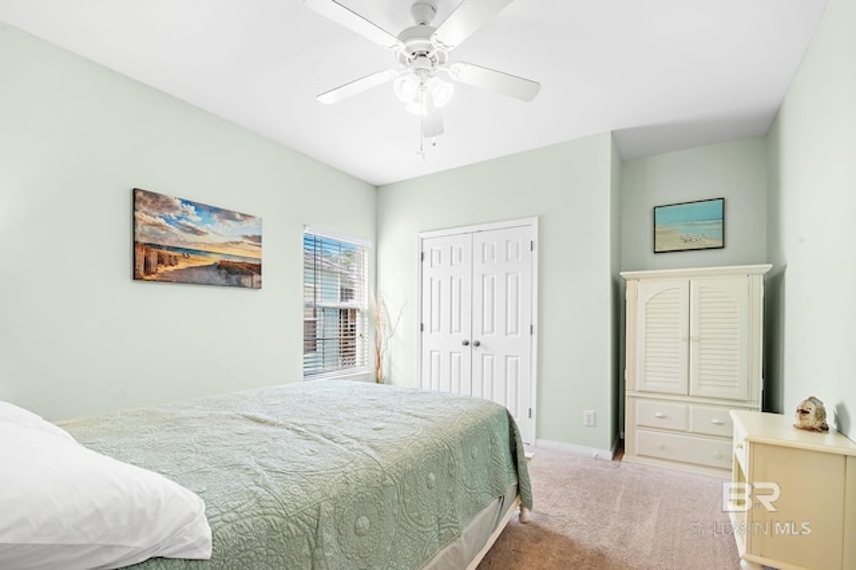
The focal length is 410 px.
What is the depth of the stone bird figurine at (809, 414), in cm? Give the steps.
Endpoints: (811, 396), (811, 431)
True span ≈ 16.1 cm
Span in pixels = 431 − 396 = 35 px
Distance = focal length × true span / span in pixels = 410 × 16.1 / 35 = 188.6 cm
